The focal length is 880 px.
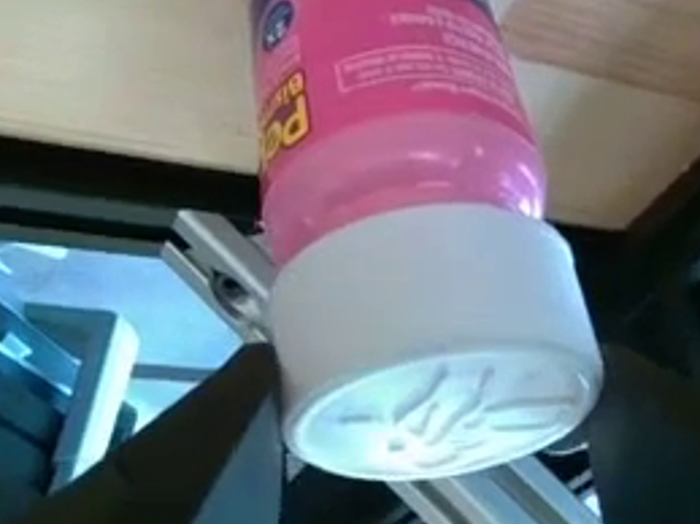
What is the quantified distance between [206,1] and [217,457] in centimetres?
10.1

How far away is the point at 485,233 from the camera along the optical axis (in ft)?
0.30

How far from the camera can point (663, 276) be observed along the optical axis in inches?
8.06

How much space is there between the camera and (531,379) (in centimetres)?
9.3

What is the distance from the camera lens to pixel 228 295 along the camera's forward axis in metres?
0.20

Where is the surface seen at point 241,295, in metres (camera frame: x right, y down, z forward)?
(-0.024, 0.007, 0.194)

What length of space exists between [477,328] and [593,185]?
0.13 m

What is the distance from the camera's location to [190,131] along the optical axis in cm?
17.7

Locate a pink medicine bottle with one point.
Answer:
(379,63)

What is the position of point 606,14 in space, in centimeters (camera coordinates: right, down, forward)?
(4.7, -4.6, 15.8)

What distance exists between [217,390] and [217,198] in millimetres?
116

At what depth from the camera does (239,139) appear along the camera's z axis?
182mm

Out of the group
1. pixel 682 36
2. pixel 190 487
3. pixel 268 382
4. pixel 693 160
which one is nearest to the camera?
pixel 190 487

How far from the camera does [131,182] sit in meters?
0.19

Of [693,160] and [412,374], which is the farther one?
[693,160]

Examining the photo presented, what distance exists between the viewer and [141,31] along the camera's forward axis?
15.4 centimetres

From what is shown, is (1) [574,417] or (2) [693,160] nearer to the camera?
(1) [574,417]

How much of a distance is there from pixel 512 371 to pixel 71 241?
138 millimetres
